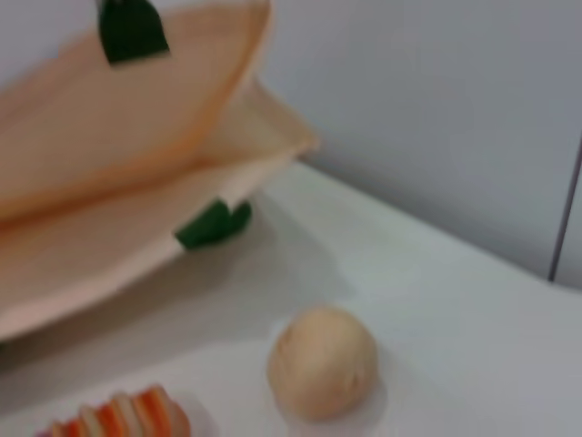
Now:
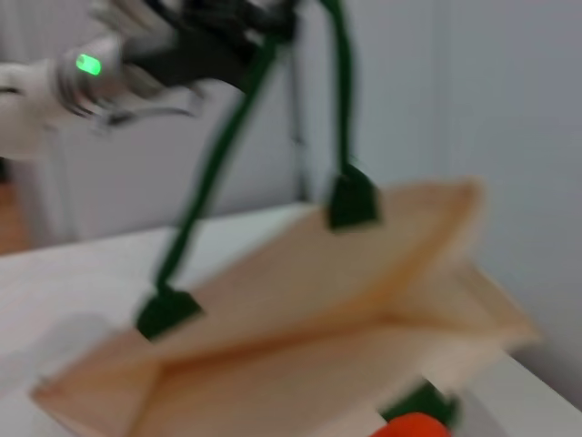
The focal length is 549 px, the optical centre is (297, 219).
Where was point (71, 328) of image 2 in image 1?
out of view
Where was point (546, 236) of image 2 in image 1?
[336, 43]
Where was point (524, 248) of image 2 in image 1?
[319, 61]
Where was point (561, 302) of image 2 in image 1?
[355, 107]
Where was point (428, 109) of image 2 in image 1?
out of view
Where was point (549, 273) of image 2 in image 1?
[343, 81]
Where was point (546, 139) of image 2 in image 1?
out of view
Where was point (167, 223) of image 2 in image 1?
out of view
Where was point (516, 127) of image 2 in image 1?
out of view
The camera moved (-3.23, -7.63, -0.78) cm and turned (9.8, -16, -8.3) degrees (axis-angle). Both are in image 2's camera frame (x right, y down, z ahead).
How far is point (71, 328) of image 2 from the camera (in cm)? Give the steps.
Match in image 1: out of view, so can't triangulate
Depth by eye ≈ 62.4 cm
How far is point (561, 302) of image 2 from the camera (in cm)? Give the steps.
Match in image 1: (355, 107)
Lens distortion: small
Corrected for the turn = (355, 107) rotated by (-9.8, 16, 8.3) degrees = (526, 220)
Shift in y = 220 - 302 = -82 px
Pixels from centre = 220 - 219 = 1 px
Depth = (focal length × move down - pixels from centre × move ahead) / shift = (549 × (-7.63) - 1 × (-0.78)) / (-82) = (-4188.87 - (-0.78)) / (-82) = -4188.09 / (-82) = 51.1 cm
